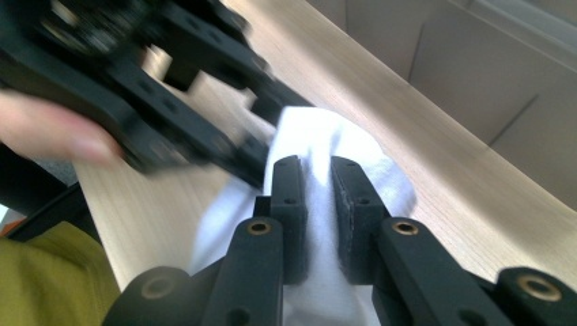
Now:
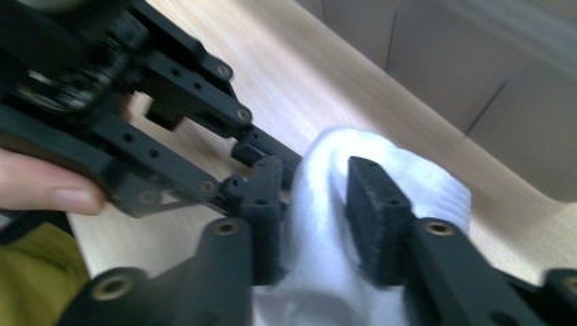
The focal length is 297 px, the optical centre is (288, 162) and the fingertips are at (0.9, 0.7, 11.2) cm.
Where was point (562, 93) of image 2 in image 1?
out of view
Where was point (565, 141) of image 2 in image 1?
out of view
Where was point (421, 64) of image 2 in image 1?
[446, 76]
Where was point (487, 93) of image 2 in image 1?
[516, 105]
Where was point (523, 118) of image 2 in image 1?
[552, 132]
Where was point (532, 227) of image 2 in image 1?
[559, 241]
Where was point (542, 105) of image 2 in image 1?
[574, 119]
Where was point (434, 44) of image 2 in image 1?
[462, 56]
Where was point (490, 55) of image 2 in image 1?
[522, 68]
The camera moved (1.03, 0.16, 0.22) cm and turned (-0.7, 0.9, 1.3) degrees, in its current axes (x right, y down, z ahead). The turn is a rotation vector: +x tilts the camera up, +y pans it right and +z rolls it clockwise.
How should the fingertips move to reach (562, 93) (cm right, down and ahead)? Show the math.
In image 1: out of view, so can't triangulate
Estimated depth ≈ 9.9 cm
Right of the camera ≈ 9.3 cm
Down from the camera ≈ -2.4 cm
From the fingertips = (right, down, depth) − fingertips = (9.3, -2.4, 9.9) − (0.9, 0.7, 11.2) = (8.4, -3.1, -1.3) cm
Is that point where the fingertips would close? no
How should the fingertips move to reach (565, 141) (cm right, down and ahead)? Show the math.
In image 1: out of view, so can't triangulate
Estimated depth ≈ 11.1 cm
Right of the camera = (x − centre x) × depth ÷ focal length = (565 − 288) × 11.1 ÷ 297 = 10.4 cm
Down from the camera = (y − centre y) × depth ÷ focal length = (141 − 162) × 11.1 ÷ 297 = -0.8 cm
From the fingertips = (right, down, depth) − fingertips = (10.4, -0.8, 11.1) − (0.9, 0.7, 11.2) = (9.5, -1.5, -0.1) cm
Is that point where the fingertips would close? no
